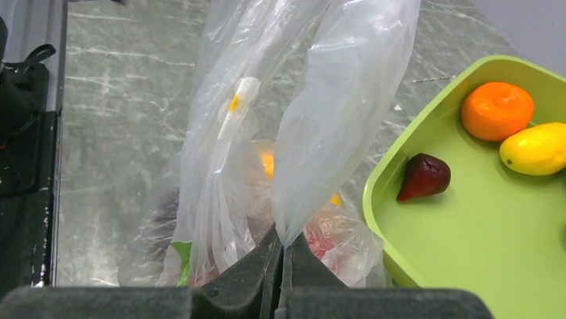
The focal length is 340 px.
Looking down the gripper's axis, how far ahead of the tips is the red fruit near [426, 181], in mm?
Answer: 167mm
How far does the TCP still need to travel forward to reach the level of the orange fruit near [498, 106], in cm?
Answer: 27.1cm
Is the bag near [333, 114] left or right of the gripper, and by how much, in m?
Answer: right: 0.015m
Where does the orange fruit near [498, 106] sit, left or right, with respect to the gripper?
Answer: right
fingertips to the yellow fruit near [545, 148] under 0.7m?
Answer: yes
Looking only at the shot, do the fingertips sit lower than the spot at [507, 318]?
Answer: no
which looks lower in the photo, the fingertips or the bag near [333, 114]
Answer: the fingertips
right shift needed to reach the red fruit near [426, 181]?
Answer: yes
